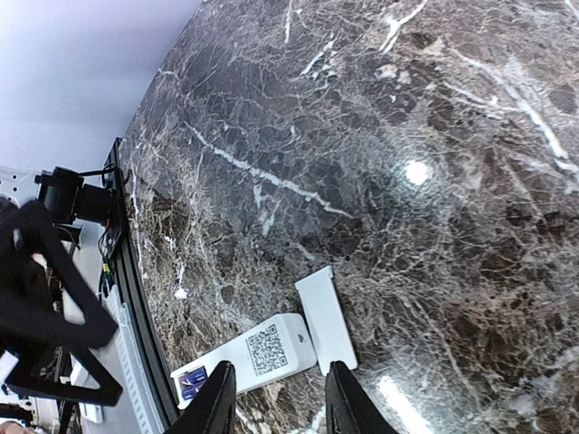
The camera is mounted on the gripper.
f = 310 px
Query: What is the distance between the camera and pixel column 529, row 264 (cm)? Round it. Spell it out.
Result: eleven centimetres
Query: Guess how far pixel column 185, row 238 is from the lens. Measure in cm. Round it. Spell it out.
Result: thirty centimetres
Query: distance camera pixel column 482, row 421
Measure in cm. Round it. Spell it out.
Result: ten centimetres
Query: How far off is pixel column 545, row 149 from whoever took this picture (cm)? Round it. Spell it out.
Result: eleven centimetres
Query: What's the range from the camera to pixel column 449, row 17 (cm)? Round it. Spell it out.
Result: fifteen centimetres
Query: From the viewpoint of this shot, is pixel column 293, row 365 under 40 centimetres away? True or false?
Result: true
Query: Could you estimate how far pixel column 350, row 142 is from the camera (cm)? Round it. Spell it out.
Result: nineteen centimetres
